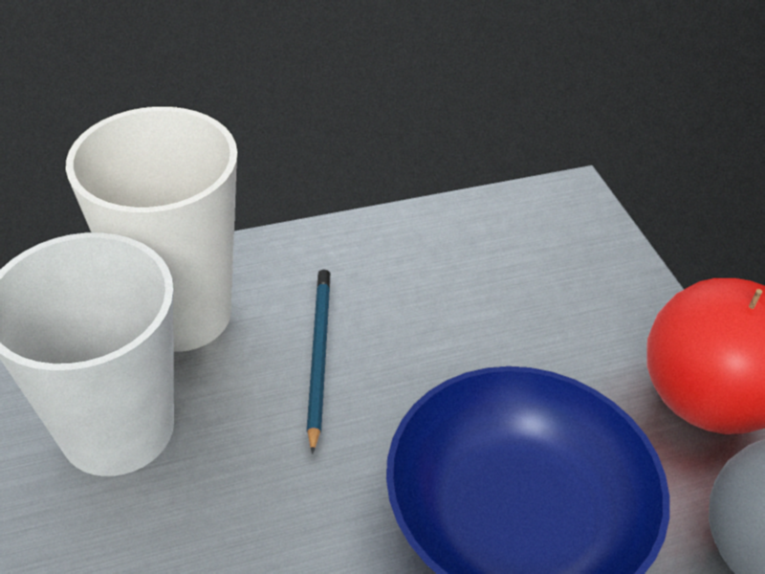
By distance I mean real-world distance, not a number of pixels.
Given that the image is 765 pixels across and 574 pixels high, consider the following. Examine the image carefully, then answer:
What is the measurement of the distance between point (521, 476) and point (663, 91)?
205.4 centimetres

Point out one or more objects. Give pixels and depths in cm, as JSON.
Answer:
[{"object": "cup", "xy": [163, 175], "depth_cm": 45.3}, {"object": "bowl", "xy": [526, 478], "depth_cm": 41.6}]

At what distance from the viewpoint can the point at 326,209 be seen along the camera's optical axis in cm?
193.1

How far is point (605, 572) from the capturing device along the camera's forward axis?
37.5 centimetres

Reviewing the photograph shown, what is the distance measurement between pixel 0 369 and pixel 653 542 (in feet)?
1.040

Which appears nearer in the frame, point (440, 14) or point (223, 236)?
point (223, 236)

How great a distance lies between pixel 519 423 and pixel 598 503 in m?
0.051

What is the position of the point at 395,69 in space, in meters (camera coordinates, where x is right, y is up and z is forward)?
(0.033, 0.550, 2.305)

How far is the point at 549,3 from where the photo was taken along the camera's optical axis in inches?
100.81

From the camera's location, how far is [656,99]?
7.399 ft

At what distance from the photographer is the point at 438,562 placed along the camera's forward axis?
1.212 feet

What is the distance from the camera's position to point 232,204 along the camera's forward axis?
0.420 meters

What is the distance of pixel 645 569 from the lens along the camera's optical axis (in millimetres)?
359

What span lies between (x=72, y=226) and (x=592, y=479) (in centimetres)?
164.1

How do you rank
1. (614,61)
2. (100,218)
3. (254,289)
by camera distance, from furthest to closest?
(614,61) > (254,289) > (100,218)

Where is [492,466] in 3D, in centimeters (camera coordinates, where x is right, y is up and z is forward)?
(5.1, -8.3, 42.0)

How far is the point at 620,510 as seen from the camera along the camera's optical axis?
399mm

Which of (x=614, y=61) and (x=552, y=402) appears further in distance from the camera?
(x=614, y=61)
